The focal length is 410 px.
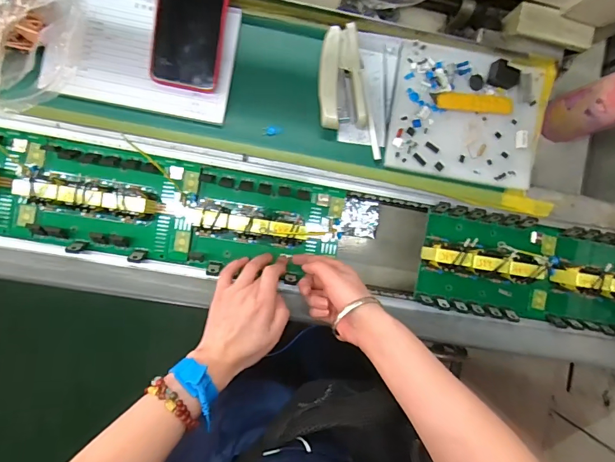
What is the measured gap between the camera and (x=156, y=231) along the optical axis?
0.495 m

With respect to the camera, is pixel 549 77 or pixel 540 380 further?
pixel 540 380

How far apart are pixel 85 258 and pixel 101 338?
3.032ft

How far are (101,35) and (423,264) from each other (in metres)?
0.471

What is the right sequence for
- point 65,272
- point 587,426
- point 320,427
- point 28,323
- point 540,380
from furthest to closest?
point 28,323 > point 540,380 > point 587,426 > point 65,272 > point 320,427

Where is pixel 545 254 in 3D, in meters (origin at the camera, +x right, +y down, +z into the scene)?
(0.321, 0.031, 0.546)

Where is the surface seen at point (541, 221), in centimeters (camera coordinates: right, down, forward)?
(30.8, -1.2, 53.3)

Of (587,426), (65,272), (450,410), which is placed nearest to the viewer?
(450,410)

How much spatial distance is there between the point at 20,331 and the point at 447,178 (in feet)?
4.213

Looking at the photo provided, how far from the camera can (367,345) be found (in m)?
0.406

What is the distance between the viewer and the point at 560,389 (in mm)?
748

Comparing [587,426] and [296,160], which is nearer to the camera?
[296,160]

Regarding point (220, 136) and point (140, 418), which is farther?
point (220, 136)

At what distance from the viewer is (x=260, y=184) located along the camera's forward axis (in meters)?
0.503

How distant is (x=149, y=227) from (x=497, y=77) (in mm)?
465

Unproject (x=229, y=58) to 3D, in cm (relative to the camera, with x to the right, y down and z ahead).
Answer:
(-9.1, -20.2, 47.4)

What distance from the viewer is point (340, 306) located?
41.9 cm

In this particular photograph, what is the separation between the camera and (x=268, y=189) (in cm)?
50.6

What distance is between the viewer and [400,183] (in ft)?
1.666

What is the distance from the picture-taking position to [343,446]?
41.1 cm

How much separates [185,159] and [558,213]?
48.4 centimetres

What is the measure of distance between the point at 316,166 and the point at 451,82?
19.6 centimetres

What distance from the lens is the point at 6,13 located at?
13.55 inches
